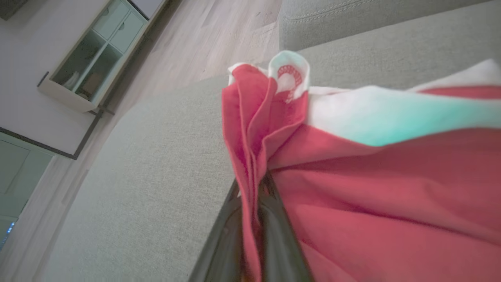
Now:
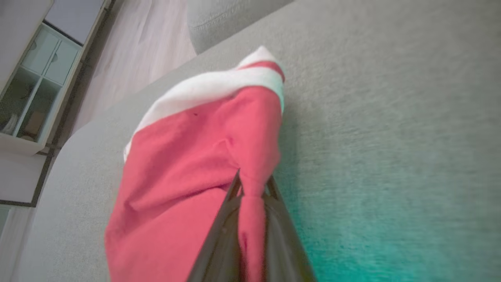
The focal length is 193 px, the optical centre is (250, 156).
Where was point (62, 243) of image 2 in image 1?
[119, 214]
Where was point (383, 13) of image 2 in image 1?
out of view
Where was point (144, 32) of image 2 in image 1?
[209, 17]
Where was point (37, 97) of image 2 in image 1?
[99, 60]
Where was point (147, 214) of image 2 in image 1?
hidden
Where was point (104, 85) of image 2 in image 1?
[161, 61]
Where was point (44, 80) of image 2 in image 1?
[108, 45]
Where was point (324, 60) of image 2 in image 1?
out of view
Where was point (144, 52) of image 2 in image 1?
[206, 36]
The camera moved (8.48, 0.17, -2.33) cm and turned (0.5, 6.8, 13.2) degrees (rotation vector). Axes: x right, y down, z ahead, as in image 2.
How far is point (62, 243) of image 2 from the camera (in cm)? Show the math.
In image 1: (119, 214)
Lens distortion: too large to triangulate
Depth ≈ 26.9 cm
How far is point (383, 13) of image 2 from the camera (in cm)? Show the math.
In image 1: out of view, so can't triangulate
Depth ≈ 12.6 cm
